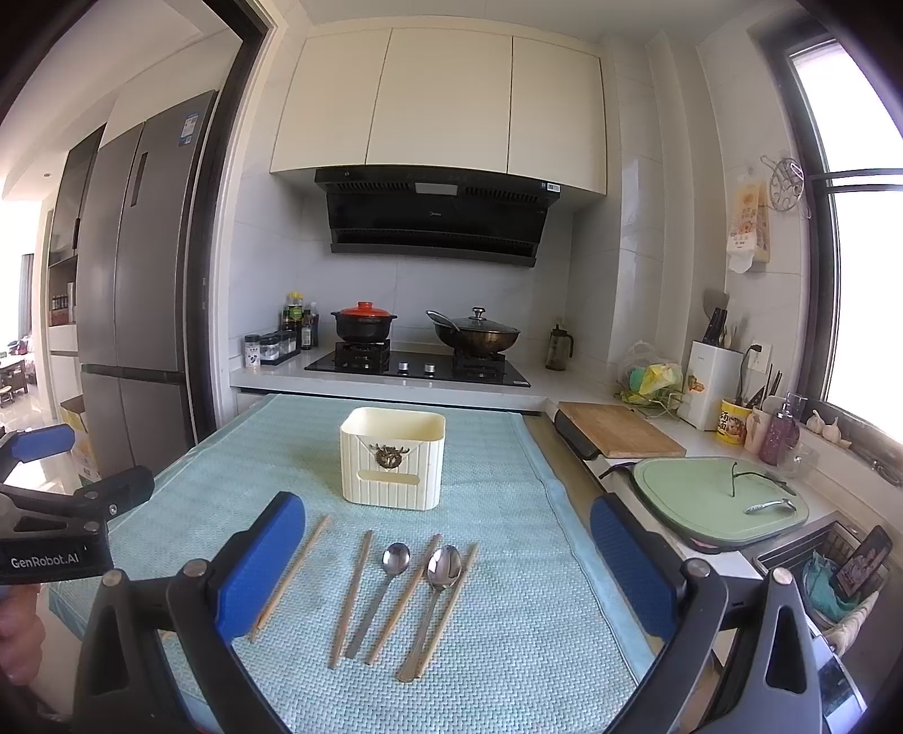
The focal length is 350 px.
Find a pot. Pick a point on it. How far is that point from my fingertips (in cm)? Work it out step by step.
Where the fingertips would meet: pixel (449, 486), depth ≈ 12.9 cm
Pot: pixel (474, 335), depth ≈ 115.7 cm
Forward = object depth - fingertip depth = 115.7 - 12.9 = 102.8 cm
Right of the fingertips ≈ 9.5 cm
Down from the fingertips ≈ -22.4 cm
Distance = √(forward² + right² + down²) = √(102.8² + 9.5² + (-22.4)²) = 105.6 cm
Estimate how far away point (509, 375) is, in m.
1.241
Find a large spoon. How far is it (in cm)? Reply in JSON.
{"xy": [443, 569], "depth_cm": 39.3}
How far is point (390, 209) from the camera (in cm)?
123.4
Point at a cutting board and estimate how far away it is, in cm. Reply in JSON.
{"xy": [622, 434], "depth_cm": 70.2}
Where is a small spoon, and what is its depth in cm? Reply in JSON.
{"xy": [396, 559], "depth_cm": 40.2}
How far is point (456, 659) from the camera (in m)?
0.276
